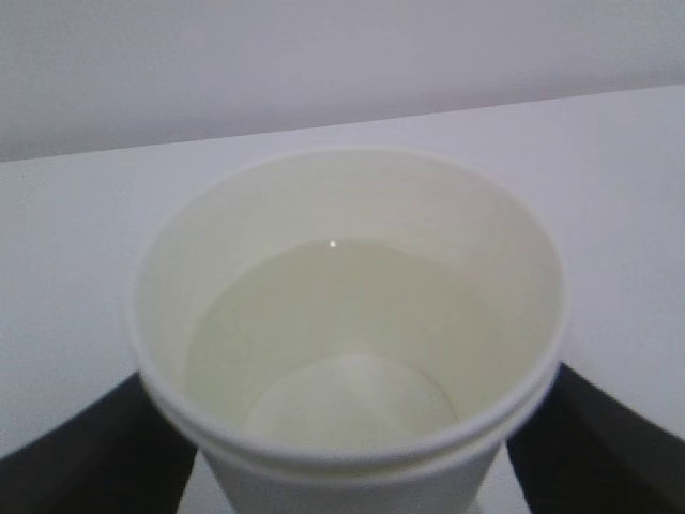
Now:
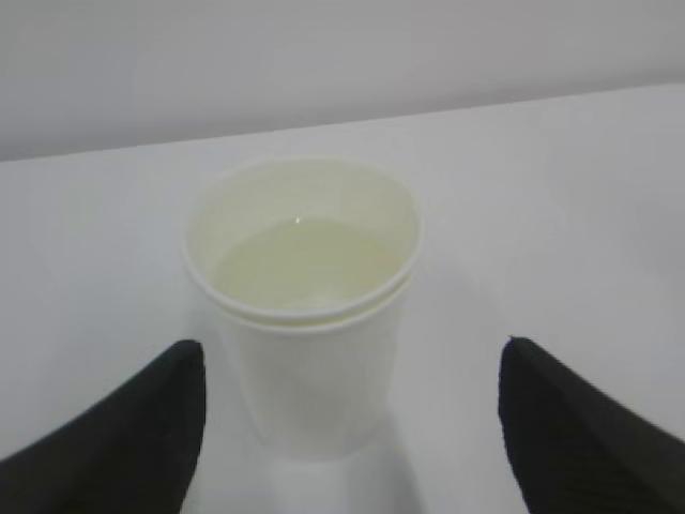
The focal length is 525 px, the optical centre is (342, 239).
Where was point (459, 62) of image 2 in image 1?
[502, 48]
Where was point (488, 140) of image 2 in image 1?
[544, 138]
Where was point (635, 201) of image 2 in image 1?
out of view
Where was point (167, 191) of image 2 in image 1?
[152, 198]
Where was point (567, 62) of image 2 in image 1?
[626, 49]
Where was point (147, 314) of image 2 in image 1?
[113, 364]
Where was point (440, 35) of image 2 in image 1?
[481, 15]
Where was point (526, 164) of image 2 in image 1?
[596, 165]
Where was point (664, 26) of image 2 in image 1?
out of view
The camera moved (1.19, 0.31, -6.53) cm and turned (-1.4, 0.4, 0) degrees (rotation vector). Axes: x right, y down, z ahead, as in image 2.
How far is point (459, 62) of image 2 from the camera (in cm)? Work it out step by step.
Same point in image 1: (502, 48)
Lens distortion: small
Without the rotation = (502, 48) rotated by (1.4, -0.4, 0) degrees = (499, 34)
Parallax in x = 499 - 459 = 40 px
Pixels from centre = 499 - 342 = 157 px
Depth = (focal length × move right - pixels from centre × move ahead) / parallax = (525 × 1.19 - 157 × (-6.53)) / 40 = (624.75 - (-1025.21)) / 40 = 1649.96 / 40 = 41.2 cm
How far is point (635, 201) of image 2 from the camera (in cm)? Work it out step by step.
Same point in image 1: out of view, so can't triangulate
Depth by eye ≈ 31.1 cm
